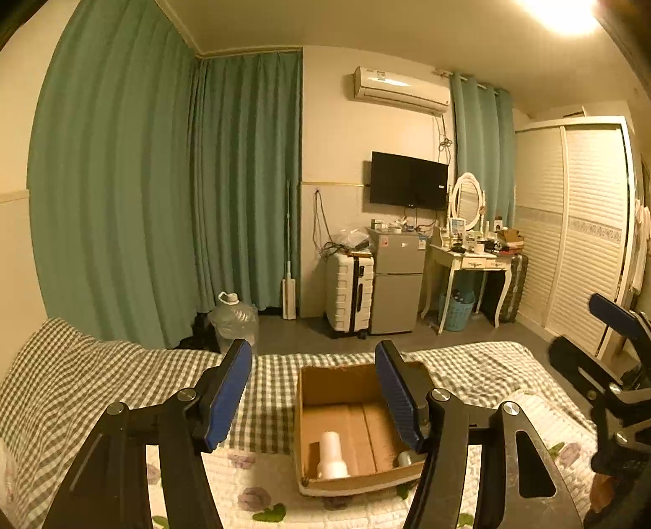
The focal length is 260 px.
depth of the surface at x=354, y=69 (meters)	1.80
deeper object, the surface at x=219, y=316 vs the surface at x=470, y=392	surface at x=219, y=316
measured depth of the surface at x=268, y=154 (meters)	1.96
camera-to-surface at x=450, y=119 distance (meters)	1.99
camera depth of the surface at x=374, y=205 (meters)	2.09
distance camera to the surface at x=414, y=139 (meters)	2.00
